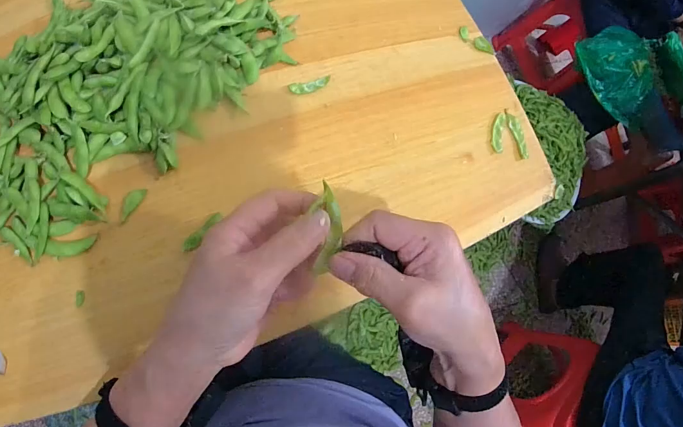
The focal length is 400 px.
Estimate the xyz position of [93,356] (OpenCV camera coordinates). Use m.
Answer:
(-0.195, 0.116, 0.254)

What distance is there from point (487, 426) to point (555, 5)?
4.797 feet

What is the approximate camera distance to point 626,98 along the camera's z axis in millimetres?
898

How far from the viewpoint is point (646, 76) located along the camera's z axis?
0.884 meters

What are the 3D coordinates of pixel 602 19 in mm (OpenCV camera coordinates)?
(921, -659, 1036)

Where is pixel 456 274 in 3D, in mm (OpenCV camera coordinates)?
(65, 34, 214)

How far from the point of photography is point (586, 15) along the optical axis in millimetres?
1067

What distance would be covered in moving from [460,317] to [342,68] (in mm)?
257

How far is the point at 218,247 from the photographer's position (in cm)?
21.7

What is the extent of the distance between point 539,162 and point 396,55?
0.662 ft

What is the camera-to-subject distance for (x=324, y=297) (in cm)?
31.9

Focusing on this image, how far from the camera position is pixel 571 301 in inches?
51.53

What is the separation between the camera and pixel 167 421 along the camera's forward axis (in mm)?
199

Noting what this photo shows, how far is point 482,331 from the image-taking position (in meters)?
0.221

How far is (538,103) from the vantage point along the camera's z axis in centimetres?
101.4

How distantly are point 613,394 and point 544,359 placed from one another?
2.051 feet
